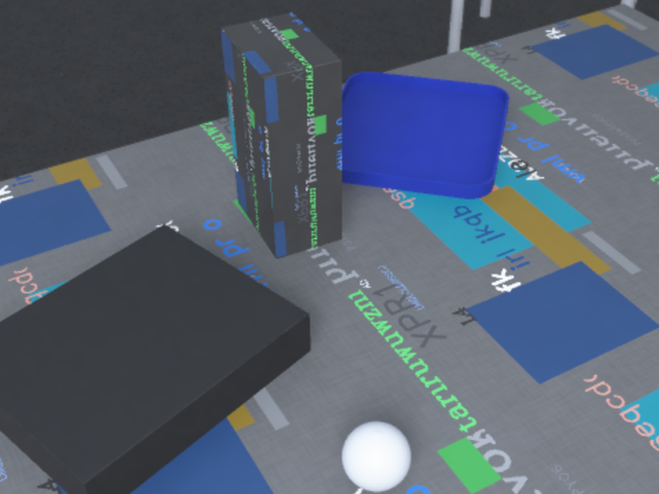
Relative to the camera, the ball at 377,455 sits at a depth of 51.3 cm.
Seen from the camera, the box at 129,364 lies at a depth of 57.3 cm.
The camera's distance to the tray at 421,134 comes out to 85.6 cm.
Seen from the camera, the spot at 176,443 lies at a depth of 55.4 cm.
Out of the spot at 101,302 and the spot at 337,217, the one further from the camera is the spot at 337,217.
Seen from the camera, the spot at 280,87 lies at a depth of 62.3 cm.
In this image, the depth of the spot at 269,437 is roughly 57.3 cm.
